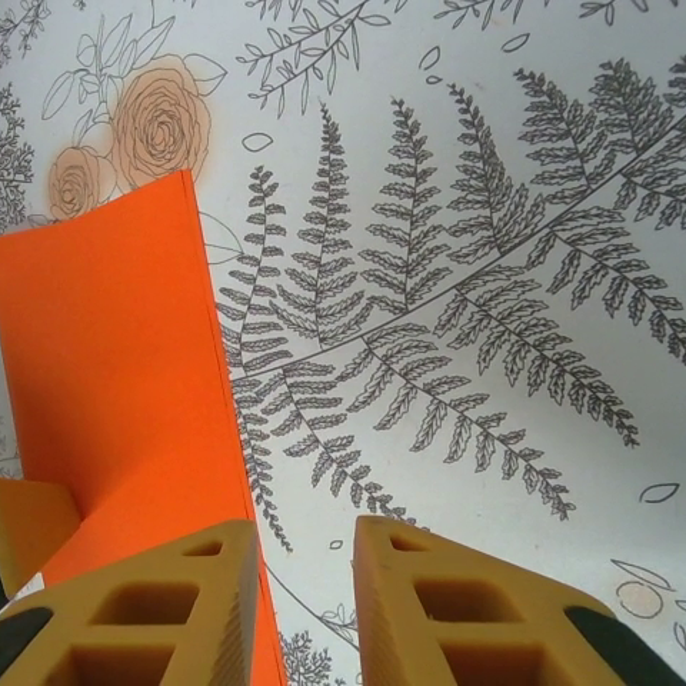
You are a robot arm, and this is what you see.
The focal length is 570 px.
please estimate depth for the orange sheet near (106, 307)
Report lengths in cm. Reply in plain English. It's about 18.0 cm away.
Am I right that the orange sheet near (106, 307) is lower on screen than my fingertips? No.
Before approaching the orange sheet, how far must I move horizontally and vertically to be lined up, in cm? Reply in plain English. Just 6.3 cm to the left and 0.2 cm up.
